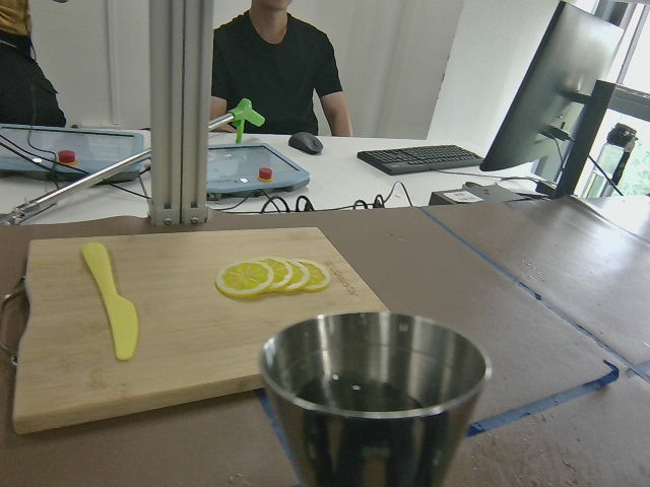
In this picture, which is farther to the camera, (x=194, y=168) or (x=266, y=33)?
(x=266, y=33)

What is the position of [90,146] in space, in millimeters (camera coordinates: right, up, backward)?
(-477, 202, -958)

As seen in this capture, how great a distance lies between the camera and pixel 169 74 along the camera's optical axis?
1.632ft

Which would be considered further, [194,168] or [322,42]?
[322,42]

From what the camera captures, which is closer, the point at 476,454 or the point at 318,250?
the point at 476,454

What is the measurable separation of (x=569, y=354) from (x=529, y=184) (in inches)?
38.35

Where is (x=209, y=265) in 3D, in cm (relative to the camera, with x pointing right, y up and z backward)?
(-12.3, -2.0, -50.1)

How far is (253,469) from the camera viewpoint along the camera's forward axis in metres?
0.32

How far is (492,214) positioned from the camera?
0.84m

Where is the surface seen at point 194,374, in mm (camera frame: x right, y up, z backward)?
(-102, -100, -366)

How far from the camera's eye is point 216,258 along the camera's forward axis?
1.689 feet

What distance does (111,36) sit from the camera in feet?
6.92

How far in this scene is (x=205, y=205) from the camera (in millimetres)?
590

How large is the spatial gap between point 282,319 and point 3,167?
682 millimetres

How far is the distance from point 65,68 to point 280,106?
1.15 meters

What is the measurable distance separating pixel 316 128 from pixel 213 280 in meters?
1.36

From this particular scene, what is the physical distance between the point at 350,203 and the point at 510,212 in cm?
32.9

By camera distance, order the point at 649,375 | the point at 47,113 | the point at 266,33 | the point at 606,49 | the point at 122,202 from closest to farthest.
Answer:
the point at 649,375 < the point at 122,202 < the point at 606,49 < the point at 47,113 < the point at 266,33

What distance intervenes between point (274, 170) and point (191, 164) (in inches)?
18.82

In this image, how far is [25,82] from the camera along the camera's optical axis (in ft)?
3.85

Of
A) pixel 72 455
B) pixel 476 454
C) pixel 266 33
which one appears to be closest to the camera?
pixel 72 455

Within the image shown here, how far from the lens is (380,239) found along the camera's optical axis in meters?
0.67

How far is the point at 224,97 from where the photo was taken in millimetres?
1559
